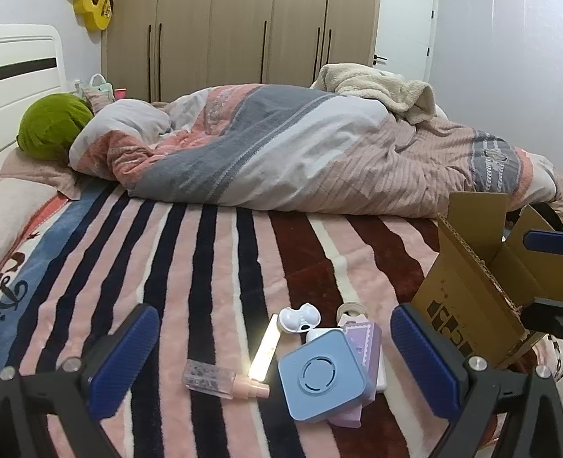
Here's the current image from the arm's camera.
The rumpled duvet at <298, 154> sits 522 millimeters from the camera.
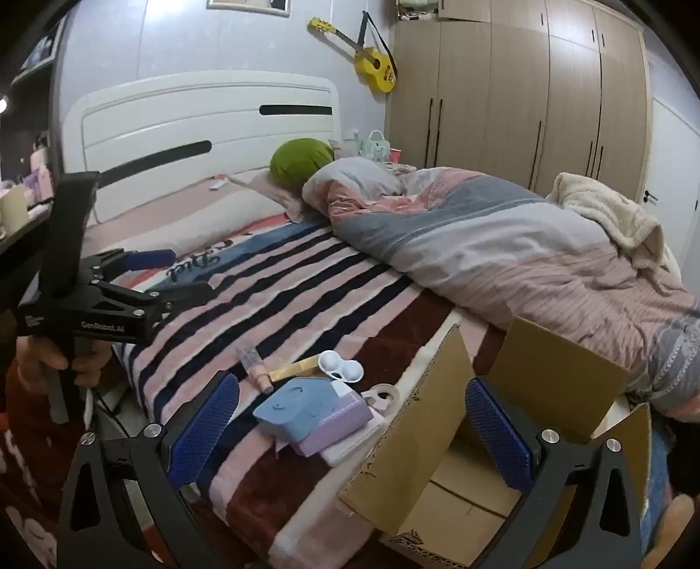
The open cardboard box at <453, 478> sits 229 millimeters from the camera.
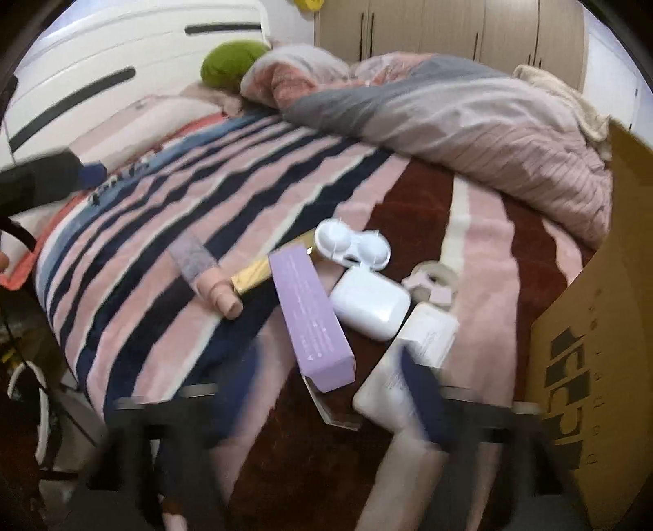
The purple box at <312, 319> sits 122 millimeters from the camera.
